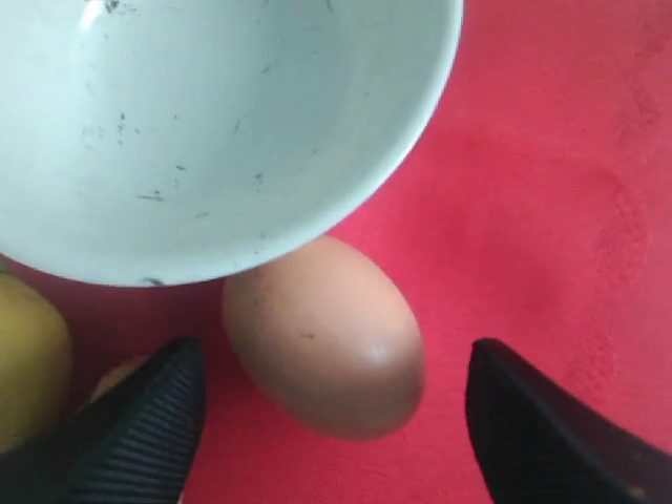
- If horizontal pixel positions are counted from the image's right edge, is the lemon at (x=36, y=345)'s value smaller or larger than the gripper's?
- larger
- If a tracker's offset is estimated x minus true x (rightward positive), and it put the estimate on the egg at (x=322, y=331) when the truth was the lemon, is the offset positive or negative?
- positive
- With the gripper at the image centre, which of its sides is more likely to bump the white bowl at (x=185, y=139), right or left?
- left
